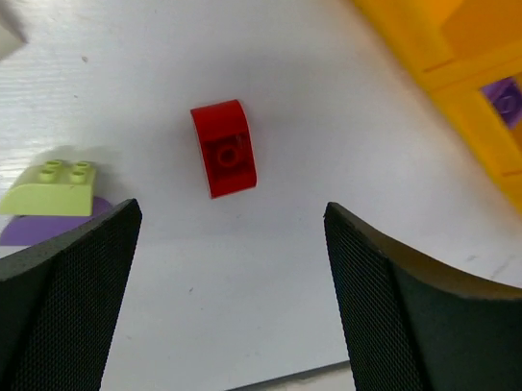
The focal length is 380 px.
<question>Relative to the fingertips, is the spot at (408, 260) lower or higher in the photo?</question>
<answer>Lower</answer>
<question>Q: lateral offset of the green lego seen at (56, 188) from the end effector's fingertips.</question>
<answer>Left by 9.9 centimetres</answer>
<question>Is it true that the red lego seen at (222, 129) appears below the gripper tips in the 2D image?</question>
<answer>No</answer>
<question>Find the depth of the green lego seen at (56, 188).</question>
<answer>20.6 centimetres</answer>
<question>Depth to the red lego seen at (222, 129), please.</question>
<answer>23.3 centimetres</answer>
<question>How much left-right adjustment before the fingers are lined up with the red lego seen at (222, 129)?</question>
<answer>Left by 1.0 centimetres</answer>
